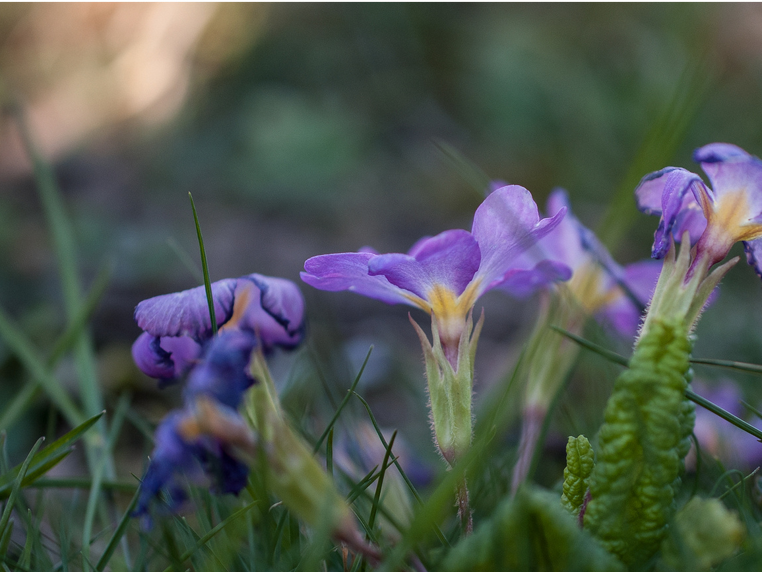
Operator: Depth to the green leaf at pixel <204, 266>, please. [millimeters] Answer in a sentence.
Robot: The green leaf at pixel <204, 266> appears at a camera distance of 105 millimeters.
Operator: Depth to the spot at pixel <202, 312>, please. [millimeters] Answer in a sentence.
Robot: The spot at pixel <202, 312> appears at a camera distance of 105 millimeters.
Operator: Depth to the spot at pixel <545, 537>, please. [millimeters] Answer in a sentence.
Robot: The spot at pixel <545, 537> appears at a camera distance of 92 millimeters.
Operator: Depth to the spot at pixel <665, 384>, please. [millimeters] Answer in a sentence.
Robot: The spot at pixel <665, 384> appears at a camera distance of 95 millimeters.
Operator: Depth to the spot at pixel <715, 223>, please. [millimeters] Answer in a sentence.
Robot: The spot at pixel <715, 223> appears at a camera distance of 108 millimeters.
Operator: Could you tell me how far apart the green leaf at pixel <204, 266> and the spot at pixel <665, 384> really are, in millimeters? Answer in a sentence.
Robot: Measured in 3D, the distance from the green leaf at pixel <204, 266> to the spot at pixel <665, 384> is 53 millimeters.
